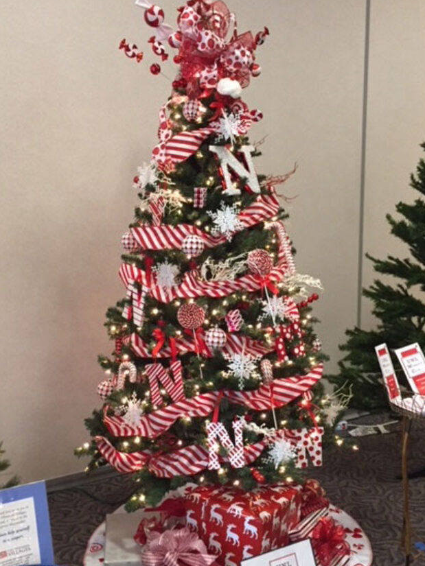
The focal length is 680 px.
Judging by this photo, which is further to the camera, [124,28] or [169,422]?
[124,28]

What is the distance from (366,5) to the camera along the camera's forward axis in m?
3.92

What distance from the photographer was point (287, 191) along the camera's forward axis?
3.80 metres

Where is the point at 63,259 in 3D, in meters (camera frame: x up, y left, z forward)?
(0.11, 0.68, 3.11)

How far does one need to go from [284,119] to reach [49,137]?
1324 mm

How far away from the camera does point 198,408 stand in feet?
7.67

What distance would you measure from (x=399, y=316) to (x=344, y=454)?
0.78 metres

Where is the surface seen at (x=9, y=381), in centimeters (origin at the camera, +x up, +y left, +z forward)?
(-44, 90, 303)

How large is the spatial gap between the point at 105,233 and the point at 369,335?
1391 millimetres

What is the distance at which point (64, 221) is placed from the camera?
10.1 feet

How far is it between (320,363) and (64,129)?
1.53 meters

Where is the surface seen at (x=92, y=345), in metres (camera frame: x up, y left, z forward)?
(-0.30, 0.57, 3.24)

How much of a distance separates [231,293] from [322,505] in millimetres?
964

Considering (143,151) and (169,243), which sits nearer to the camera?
(169,243)

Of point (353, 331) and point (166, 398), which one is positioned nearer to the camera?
point (166, 398)

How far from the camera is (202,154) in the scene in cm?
240

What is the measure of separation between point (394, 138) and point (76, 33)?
2.09 metres

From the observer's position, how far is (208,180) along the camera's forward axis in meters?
2.38

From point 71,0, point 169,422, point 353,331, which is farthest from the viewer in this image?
point 353,331

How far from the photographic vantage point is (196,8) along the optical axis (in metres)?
2.31

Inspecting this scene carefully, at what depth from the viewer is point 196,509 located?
2.37 meters

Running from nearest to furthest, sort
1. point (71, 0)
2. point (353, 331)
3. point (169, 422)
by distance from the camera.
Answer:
point (169, 422), point (71, 0), point (353, 331)

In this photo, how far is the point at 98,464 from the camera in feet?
8.72
